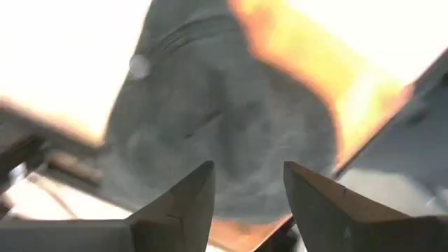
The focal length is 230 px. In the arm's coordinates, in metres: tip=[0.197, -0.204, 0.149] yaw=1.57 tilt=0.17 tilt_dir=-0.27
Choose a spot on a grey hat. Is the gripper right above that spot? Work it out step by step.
Grey hat: at (231, 119)
Spot straight below the gripper: (242, 78)
Gap right in the picture ~ -0.011 m
Gap up in the picture ~ -0.042 m
Picture right, in the arm's axes = (cos(yaw), sin(yaw)) = (cos(1.57), sin(1.57)) = (0.001, 1.000)
Picture up, in the arm's axes = (-sin(yaw), cos(yaw)) = (-1.000, 0.001)
Move = gap right * picture right + gap up * picture up = -0.011 * (0.001, 1.000) + (-0.042) * (-1.000, 0.001) = (0.042, -0.011) m
New position = tip + move = (0.197, -0.204) + (0.042, -0.011) = (0.239, -0.215) m
Distance to move = sqrt(0.042**2 + (-0.011)**2) = 0.043 m
Lined up (within 0.02 m)? 0.043 >= 0.02, so no
